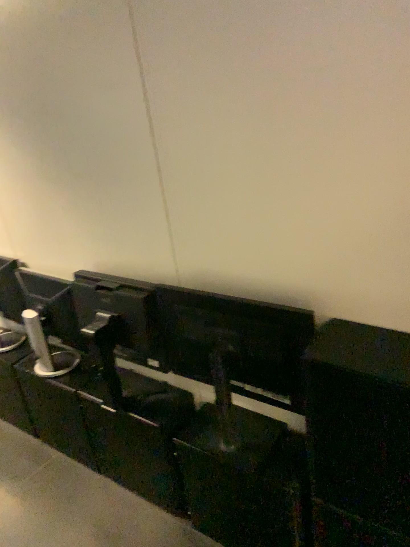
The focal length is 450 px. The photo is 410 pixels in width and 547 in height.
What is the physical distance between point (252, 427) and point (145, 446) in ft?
1.52

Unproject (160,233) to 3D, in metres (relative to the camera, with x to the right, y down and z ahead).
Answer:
(-0.15, -0.12, 1.54)

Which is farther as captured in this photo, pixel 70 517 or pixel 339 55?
pixel 70 517

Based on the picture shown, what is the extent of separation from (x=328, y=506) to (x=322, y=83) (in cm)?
112

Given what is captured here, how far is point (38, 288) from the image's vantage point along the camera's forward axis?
201 centimetres

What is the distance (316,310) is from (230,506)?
765mm

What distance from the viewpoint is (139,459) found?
1.85 m

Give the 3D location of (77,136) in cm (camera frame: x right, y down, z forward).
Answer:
(-45, -46, 160)

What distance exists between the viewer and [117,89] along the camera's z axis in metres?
1.40

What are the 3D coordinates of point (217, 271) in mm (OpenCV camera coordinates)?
(44, 12, 1455)

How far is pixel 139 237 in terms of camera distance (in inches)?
63.7

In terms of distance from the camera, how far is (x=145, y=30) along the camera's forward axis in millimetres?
1265

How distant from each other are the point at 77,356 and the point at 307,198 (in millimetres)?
1433

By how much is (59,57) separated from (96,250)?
2.27ft

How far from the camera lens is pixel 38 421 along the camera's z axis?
2.34m

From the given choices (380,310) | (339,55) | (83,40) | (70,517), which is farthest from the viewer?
(70,517)

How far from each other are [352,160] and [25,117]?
4.15 feet

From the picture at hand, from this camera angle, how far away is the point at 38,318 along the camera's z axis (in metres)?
2.00

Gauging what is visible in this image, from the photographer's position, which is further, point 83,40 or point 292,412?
point 292,412

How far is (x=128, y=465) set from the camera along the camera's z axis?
1928 millimetres

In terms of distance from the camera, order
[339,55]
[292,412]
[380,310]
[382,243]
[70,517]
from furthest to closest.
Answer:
[70,517] > [292,412] > [380,310] > [382,243] > [339,55]

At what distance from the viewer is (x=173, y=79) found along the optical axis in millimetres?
1269

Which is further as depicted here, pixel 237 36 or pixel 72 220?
pixel 72 220
